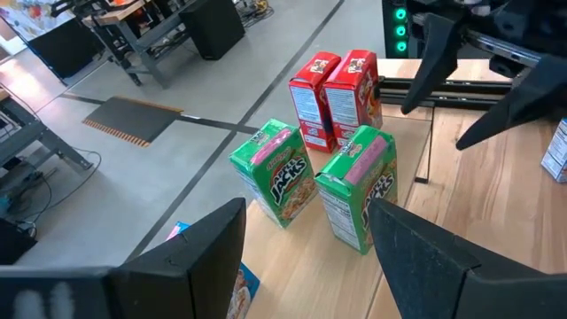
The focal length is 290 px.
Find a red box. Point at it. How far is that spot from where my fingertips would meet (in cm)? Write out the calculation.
Where the fingertips would meet: at (311, 211), depth ≈ 11.0 cm
Red box: at (306, 83), depth ≈ 35.4 cm
Ahead = object depth − fingertip depth = 35.4 − 11.0 = 24.4 cm
Right of the fingertips ≈ 1.5 cm
Down from the fingertips ≈ -11.5 cm
Total distance = √(ahead² + right² + down²) = √(24.4² + 1.5² + (-11.5)²) = 27.0 cm
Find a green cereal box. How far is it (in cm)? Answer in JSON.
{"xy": [357, 177], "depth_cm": 24.8}
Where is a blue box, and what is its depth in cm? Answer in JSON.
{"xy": [246, 283], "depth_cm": 30.9}
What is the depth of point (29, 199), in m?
2.587
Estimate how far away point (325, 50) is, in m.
2.803
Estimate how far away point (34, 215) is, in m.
2.393
